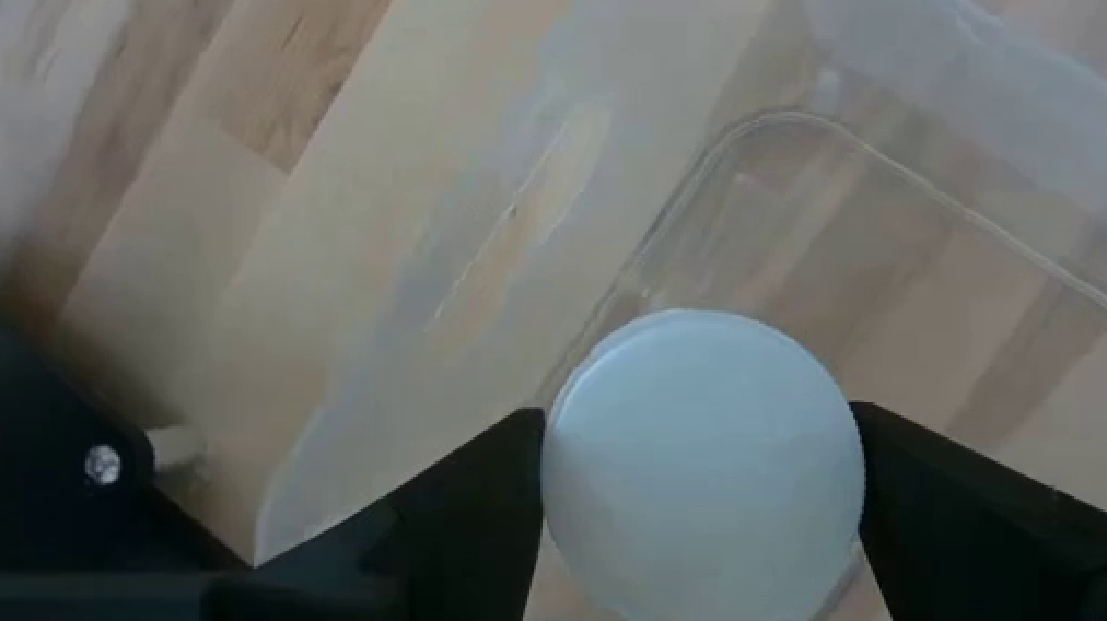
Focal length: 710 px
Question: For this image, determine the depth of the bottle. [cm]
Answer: 9.6 cm

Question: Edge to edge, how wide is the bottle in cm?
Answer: 4.6 cm

